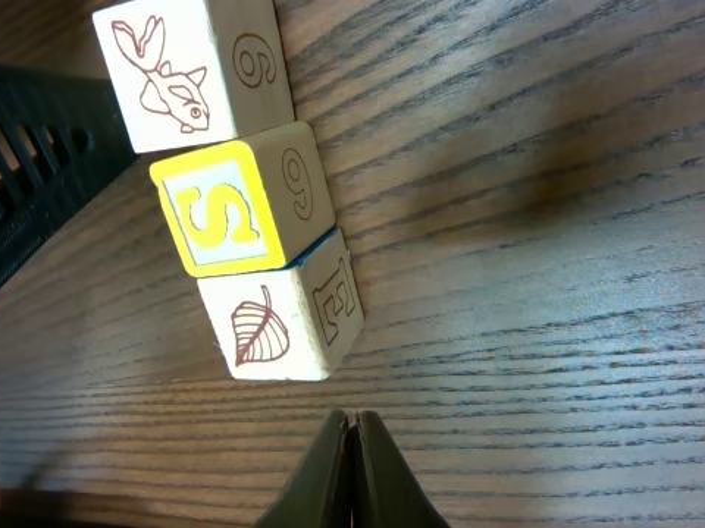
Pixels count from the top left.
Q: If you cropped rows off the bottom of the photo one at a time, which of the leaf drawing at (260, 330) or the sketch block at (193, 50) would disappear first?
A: the leaf drawing
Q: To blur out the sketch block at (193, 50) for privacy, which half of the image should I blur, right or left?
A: left
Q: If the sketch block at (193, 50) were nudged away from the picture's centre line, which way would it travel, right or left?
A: left
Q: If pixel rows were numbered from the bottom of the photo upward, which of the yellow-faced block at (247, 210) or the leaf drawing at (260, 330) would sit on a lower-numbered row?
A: the leaf drawing
